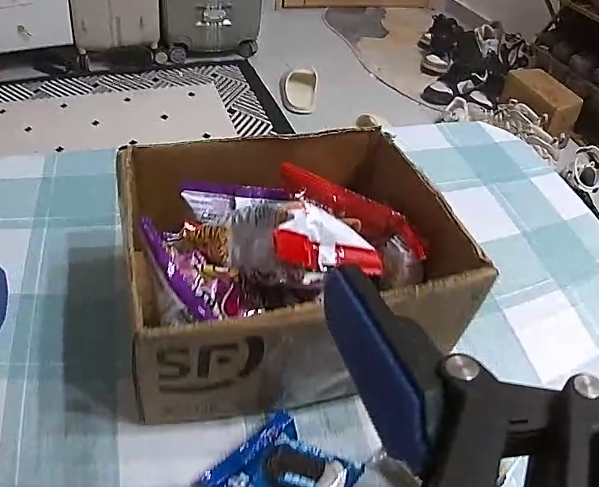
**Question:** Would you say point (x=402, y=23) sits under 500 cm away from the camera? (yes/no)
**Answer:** Yes

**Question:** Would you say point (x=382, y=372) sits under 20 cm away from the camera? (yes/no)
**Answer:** Yes

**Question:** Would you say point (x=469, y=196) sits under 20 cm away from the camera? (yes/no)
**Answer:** No

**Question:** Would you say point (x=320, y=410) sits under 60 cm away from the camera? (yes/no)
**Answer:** Yes

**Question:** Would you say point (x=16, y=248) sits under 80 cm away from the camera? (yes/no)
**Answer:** Yes

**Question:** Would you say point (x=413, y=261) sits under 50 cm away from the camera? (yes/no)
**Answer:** Yes

